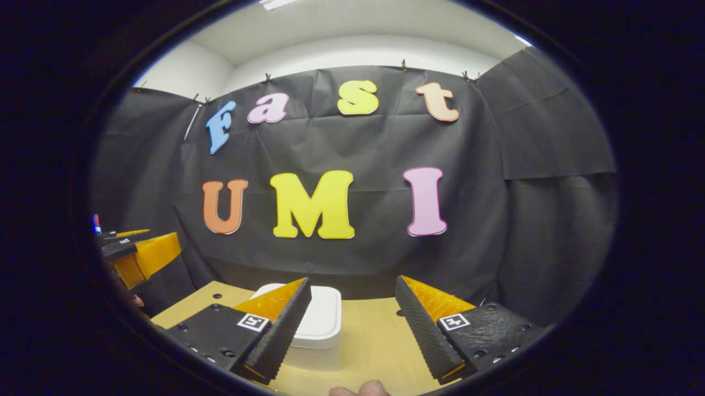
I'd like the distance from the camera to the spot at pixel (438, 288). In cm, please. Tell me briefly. About 65.9 cm.
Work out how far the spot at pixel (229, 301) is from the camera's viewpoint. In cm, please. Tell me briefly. Its depth is about 51.5 cm.
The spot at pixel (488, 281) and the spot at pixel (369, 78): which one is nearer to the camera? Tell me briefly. That's the spot at pixel (488, 281).
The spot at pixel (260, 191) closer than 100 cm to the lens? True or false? true
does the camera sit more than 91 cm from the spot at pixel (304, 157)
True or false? false
